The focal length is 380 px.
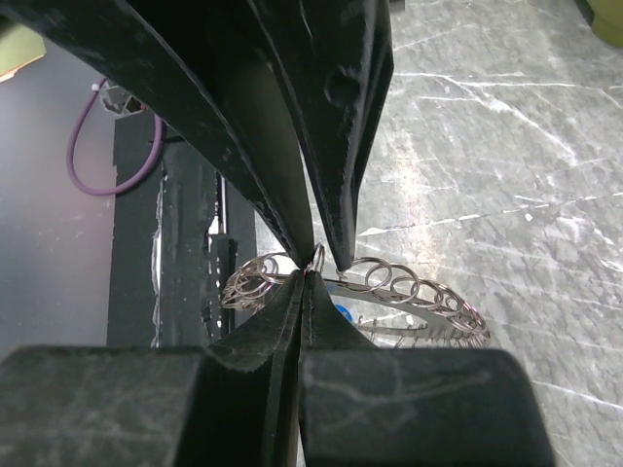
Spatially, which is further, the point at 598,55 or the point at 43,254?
the point at 43,254

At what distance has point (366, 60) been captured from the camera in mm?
77

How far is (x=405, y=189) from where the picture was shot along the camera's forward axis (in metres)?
0.372

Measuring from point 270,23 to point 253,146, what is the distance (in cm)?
3.9

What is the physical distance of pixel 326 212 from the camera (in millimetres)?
120

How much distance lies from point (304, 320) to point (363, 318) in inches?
9.99

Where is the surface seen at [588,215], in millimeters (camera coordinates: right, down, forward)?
(239, -14, 335)

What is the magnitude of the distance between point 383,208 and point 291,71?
29.8cm

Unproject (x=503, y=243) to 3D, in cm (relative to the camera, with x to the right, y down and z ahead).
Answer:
(16.5, 1.1, 33.9)

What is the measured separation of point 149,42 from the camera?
7.1cm

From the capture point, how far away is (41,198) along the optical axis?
44.0cm

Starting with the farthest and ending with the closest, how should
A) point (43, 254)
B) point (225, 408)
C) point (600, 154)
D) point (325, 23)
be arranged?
point (43, 254) > point (600, 154) > point (325, 23) > point (225, 408)

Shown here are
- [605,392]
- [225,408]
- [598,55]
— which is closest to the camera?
[225,408]

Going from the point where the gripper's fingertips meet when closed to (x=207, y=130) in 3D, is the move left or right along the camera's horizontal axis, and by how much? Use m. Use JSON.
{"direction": "left", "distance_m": 0.023}

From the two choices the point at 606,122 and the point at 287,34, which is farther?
the point at 606,122

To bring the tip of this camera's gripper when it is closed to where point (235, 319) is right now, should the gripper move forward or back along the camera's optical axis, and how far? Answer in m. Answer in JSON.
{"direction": "forward", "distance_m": 0.217}

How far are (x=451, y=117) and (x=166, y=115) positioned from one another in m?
0.355

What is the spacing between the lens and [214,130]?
96 millimetres

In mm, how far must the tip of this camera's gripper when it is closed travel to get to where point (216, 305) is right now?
240

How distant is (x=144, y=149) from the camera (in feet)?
1.420

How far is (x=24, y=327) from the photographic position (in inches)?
15.29

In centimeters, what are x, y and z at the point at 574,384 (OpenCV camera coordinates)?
(20.0, 11.9, 29.5)

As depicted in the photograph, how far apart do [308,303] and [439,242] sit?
268mm

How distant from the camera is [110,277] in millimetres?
390

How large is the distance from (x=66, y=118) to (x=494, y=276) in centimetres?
52.4

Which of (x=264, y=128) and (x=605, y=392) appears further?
(x=605, y=392)

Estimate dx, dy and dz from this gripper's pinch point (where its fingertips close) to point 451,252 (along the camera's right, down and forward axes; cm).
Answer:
(12.5, 0.0, 19.5)
